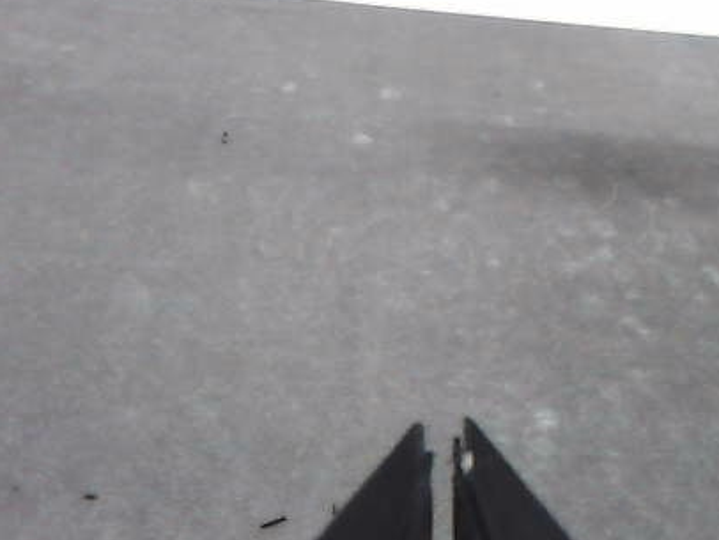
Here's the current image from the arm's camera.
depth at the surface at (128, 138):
45.4 centimetres
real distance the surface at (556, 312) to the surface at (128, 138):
25.4 centimetres
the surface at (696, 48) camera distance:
67.0 centimetres
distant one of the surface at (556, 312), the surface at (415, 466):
the surface at (556, 312)
